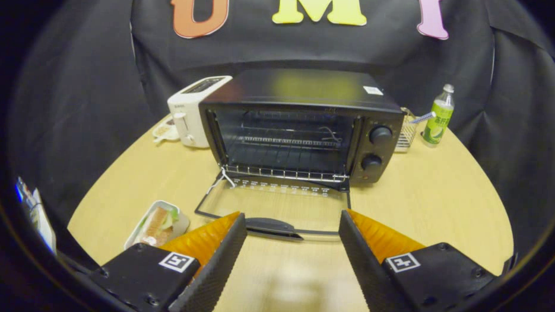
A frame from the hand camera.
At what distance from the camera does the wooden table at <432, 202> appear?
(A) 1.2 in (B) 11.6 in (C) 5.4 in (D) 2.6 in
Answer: B
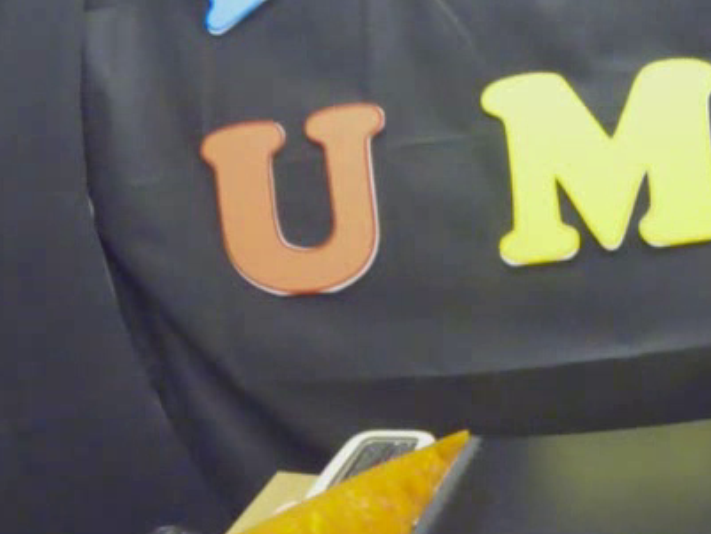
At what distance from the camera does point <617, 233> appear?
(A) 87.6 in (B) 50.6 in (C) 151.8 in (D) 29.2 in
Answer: D
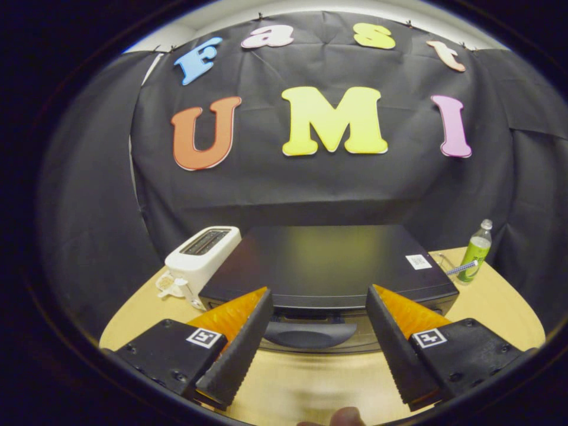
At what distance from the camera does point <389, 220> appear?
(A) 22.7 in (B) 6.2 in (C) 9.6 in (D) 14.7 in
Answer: A
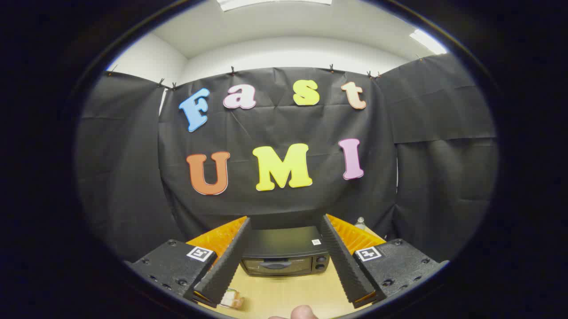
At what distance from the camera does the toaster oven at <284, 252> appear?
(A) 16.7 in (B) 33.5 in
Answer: A
